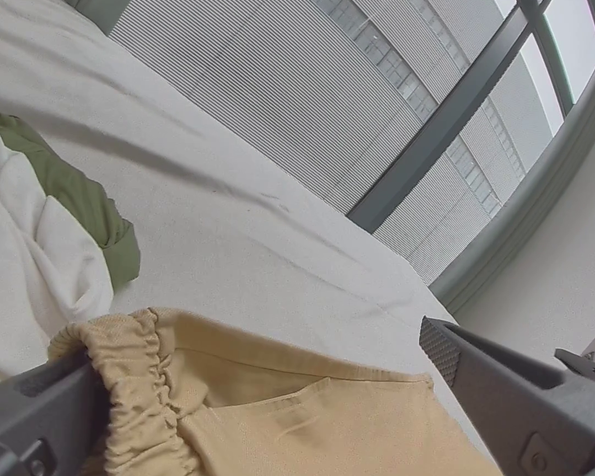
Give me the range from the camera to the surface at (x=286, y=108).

43 inches

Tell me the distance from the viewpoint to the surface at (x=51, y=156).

6 inches

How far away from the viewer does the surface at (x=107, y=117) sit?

12 inches

